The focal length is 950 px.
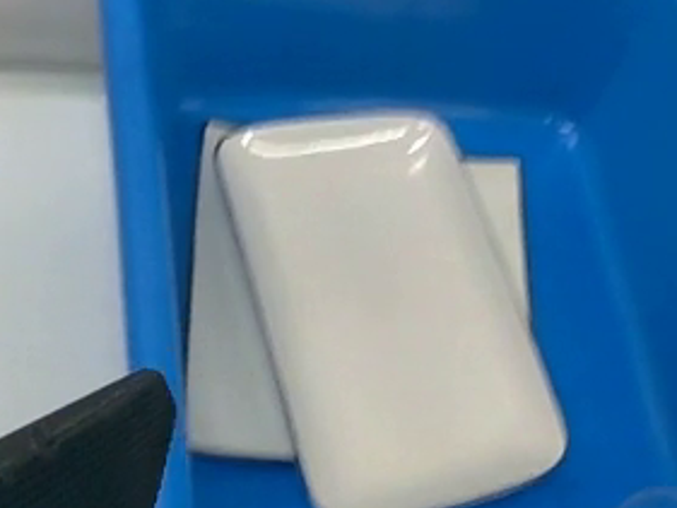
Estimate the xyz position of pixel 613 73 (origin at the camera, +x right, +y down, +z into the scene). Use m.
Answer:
(0.193, -0.127, 0.650)

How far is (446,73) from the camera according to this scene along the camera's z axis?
647 mm

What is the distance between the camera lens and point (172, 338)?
1.358ft

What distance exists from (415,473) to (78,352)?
0.198 meters

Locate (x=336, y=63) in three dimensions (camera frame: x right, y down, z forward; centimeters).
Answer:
(0.0, -12.3, 62.3)

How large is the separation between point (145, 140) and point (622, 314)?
0.350 m

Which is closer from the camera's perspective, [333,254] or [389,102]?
[333,254]

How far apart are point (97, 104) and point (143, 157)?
19.1cm

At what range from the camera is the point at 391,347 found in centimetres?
53.5

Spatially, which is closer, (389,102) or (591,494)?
(591,494)

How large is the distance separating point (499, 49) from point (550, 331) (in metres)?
0.193

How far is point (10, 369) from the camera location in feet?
1.748

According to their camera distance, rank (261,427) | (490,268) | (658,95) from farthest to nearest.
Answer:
(658,95)
(490,268)
(261,427)

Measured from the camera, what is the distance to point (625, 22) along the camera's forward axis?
62.2 centimetres

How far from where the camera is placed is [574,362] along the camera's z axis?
2.006 feet

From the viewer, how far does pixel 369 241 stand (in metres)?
0.559

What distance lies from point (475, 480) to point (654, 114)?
28.1 centimetres

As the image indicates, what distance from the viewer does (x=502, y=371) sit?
53.8 cm

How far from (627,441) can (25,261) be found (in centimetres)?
38.2

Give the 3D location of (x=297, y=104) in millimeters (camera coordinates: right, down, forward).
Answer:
(-25, -98, 639)

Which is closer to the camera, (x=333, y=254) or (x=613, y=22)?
(x=333, y=254)

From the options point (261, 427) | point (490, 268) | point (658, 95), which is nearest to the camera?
point (261, 427)

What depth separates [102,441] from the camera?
0.412ft
